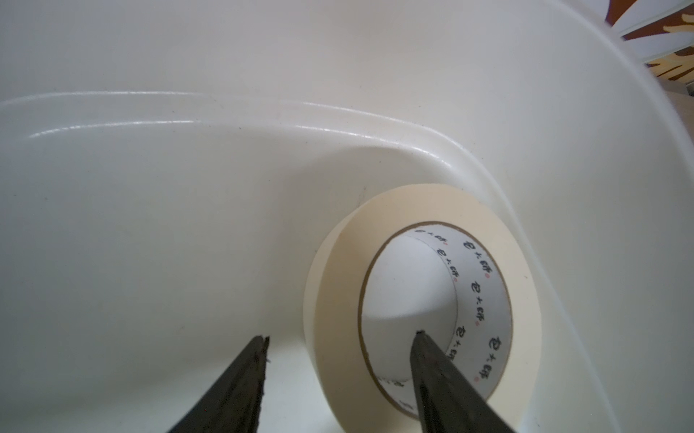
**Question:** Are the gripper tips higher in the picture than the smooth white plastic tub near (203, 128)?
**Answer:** no

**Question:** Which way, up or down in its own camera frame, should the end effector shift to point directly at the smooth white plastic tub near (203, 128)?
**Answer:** up

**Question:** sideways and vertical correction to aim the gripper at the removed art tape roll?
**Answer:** right 4.5 centimeters and up 3.3 centimeters

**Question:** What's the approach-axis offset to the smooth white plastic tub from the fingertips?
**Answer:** 6.6 centimeters

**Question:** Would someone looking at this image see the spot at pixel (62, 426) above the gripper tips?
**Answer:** no

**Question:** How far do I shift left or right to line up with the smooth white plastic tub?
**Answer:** left 7.2 centimeters

